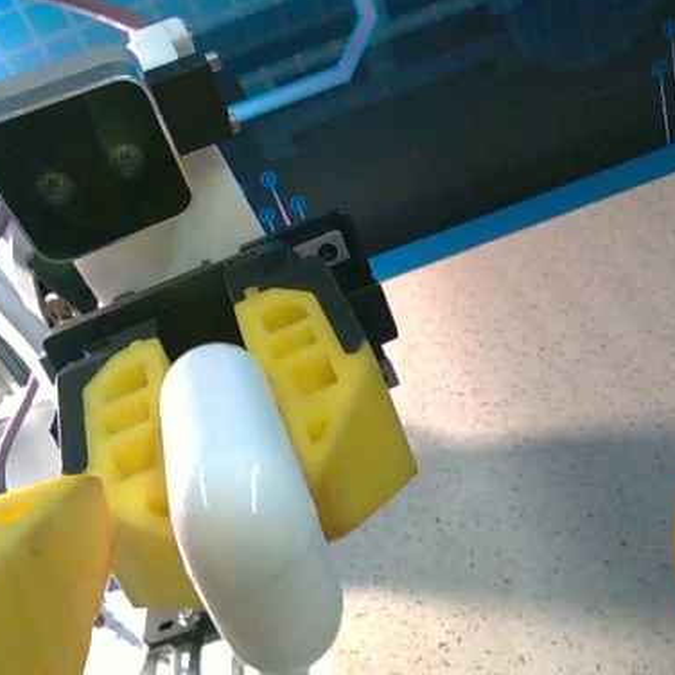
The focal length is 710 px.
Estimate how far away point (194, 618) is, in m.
0.456
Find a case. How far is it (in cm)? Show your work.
Pixel: (243, 516)
Edges: (175, 536), (309, 490)
Apparent size = √((309 − 175)² + (536 − 490)²) = 142 px
Real size ≈ 2.3 cm
Distance = focal length × real size / apparent size = 710 × 2.3 / 142 = 11.5 cm
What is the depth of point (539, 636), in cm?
39.5
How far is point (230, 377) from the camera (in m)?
0.135
